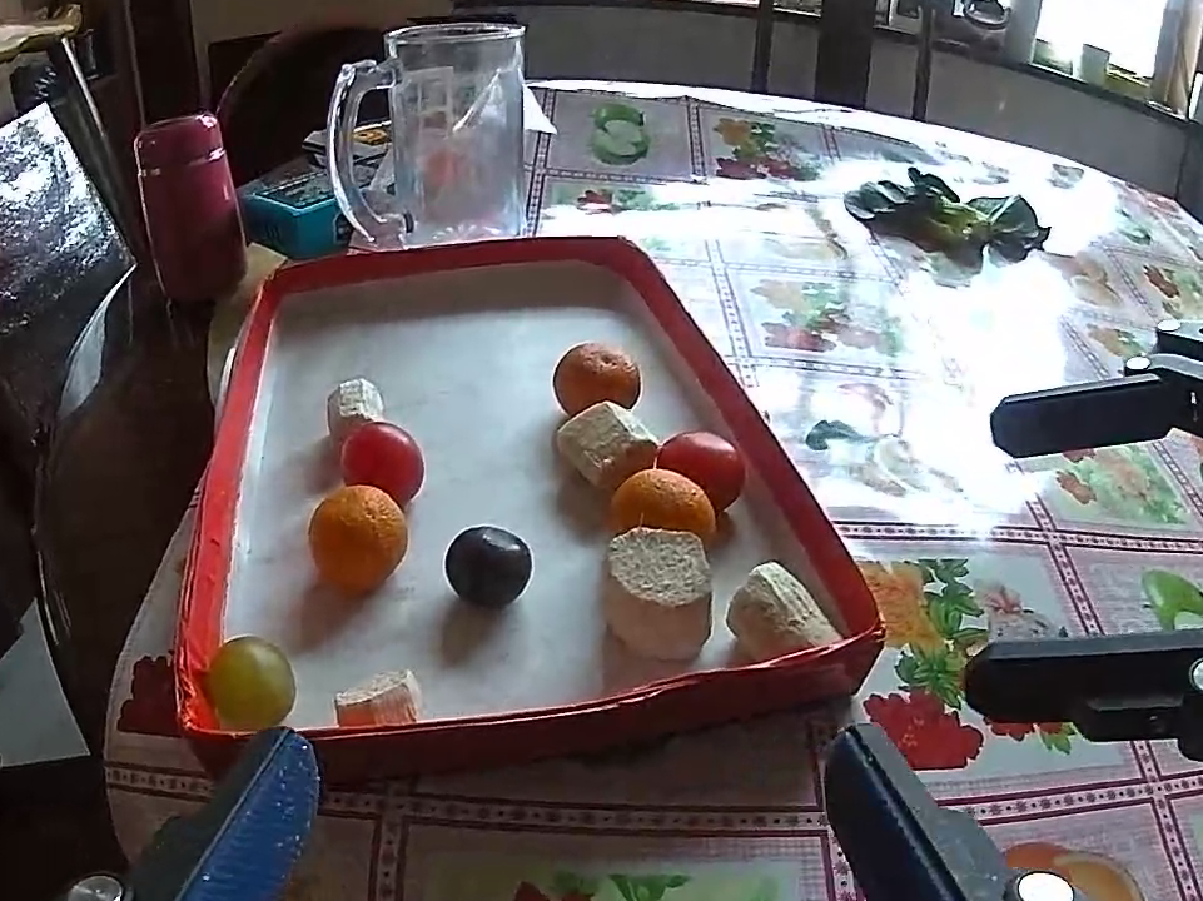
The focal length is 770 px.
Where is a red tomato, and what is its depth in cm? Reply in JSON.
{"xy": [381, 454], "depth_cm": 27.1}
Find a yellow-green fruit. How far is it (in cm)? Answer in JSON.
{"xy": [248, 680], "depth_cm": 20.4}
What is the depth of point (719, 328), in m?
0.40
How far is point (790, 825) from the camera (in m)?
0.20
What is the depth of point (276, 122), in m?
1.64
